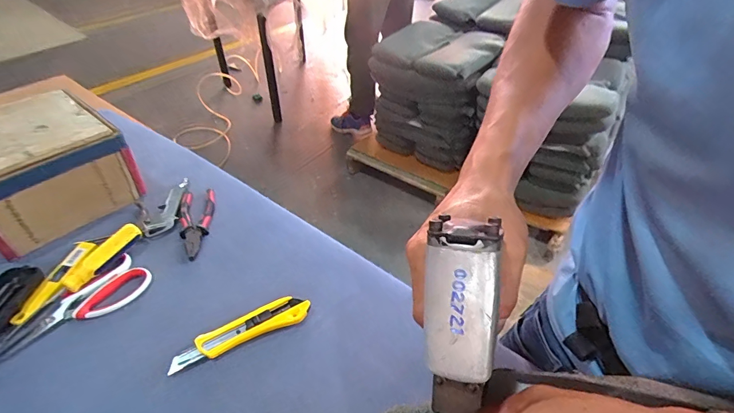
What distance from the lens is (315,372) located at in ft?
1.526

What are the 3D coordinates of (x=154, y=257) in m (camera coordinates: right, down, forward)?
(-0.313, 0.075, 0.575)

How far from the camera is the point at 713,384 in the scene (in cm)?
25.3

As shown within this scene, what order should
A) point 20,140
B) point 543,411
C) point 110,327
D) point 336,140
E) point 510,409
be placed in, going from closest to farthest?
point 543,411 → point 510,409 → point 110,327 → point 20,140 → point 336,140

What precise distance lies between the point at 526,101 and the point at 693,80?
0.136 metres

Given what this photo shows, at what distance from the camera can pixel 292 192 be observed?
2012 mm

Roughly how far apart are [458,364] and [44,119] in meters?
0.722

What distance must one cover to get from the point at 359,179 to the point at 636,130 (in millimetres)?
1652

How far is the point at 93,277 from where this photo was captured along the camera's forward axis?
0.528 meters

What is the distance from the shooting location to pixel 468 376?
22.3cm

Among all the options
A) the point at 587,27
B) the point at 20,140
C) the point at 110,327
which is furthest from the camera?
the point at 20,140

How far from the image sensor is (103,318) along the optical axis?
497 millimetres

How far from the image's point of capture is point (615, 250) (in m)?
0.316

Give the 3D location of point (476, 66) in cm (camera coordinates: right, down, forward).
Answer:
(42.7, -54.7, 152.0)

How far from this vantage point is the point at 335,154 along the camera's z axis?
2166mm

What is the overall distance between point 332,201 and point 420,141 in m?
0.491

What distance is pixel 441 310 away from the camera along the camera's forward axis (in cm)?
22.8

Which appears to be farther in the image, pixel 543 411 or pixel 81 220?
pixel 81 220

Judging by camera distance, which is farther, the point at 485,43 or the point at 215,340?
the point at 485,43

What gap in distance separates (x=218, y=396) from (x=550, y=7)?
50.8 cm

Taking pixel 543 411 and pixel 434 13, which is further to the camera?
pixel 434 13

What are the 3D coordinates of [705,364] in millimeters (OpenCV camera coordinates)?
(221, 103, 255)

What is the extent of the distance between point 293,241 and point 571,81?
1.425 ft
